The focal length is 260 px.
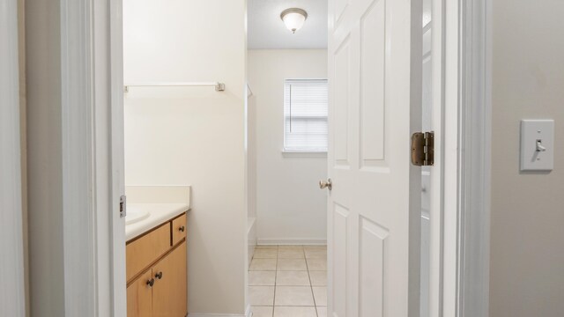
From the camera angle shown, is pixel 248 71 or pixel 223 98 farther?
pixel 248 71

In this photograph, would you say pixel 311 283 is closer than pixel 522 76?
No

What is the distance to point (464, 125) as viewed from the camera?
52 centimetres

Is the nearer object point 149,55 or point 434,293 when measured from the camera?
point 434,293

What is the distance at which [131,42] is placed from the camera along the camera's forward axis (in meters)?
1.67

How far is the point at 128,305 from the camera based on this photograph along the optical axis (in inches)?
39.0

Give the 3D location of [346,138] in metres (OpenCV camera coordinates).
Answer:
(0.29, -0.09, 1.16)

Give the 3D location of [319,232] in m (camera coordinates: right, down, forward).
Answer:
(0.48, 0.95, 3.27)

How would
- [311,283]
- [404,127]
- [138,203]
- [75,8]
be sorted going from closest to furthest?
1. [75,8]
2. [404,127]
3. [138,203]
4. [311,283]

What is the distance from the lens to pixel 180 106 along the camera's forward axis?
5.47 ft

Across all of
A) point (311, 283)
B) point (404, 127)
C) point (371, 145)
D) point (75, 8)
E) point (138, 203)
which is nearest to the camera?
point (75, 8)

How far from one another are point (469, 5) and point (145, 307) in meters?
1.50

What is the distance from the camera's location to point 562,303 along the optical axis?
54 cm

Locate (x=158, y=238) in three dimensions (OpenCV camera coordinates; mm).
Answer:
(-598, 385, 1240)

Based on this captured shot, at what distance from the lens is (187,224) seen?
1.67m

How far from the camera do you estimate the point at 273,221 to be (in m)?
3.28

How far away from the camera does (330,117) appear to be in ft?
4.53

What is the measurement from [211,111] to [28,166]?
1158 mm

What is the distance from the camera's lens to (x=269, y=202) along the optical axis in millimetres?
3287

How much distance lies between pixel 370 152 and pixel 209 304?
1.46 meters

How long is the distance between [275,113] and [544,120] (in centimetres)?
286

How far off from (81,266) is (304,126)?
2.96m

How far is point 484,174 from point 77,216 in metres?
0.84
